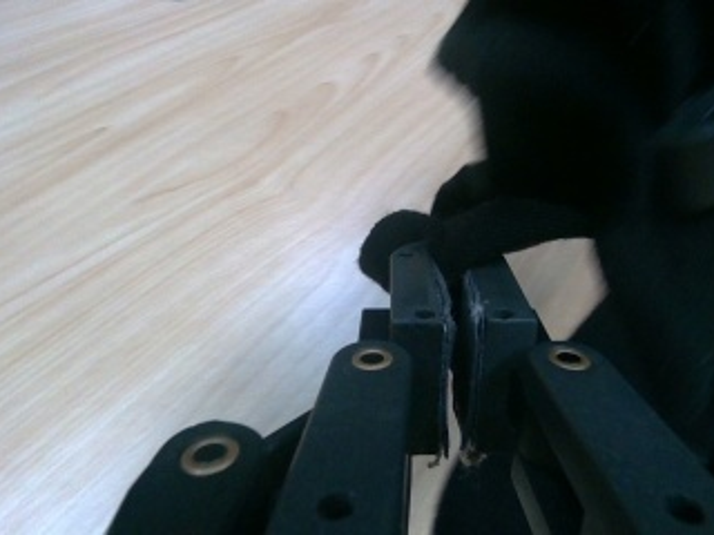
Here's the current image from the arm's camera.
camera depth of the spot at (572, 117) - 76mm
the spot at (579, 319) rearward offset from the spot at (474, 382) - 126mm
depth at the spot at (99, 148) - 264mm
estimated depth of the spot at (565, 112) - 75mm
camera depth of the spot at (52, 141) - 265mm
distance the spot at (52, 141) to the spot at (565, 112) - 273mm
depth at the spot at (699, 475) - 49mm
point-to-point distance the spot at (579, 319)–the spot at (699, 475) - 171mm
